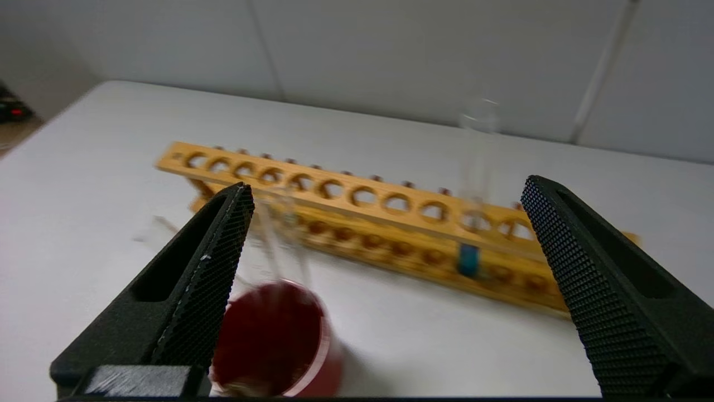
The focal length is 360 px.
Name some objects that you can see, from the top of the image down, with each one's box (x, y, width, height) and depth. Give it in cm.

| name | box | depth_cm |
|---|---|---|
| wooden test tube rack | [156, 142, 413, 175] | 27.9 |
| red cup | [211, 281, 131, 116] | 27.8 |

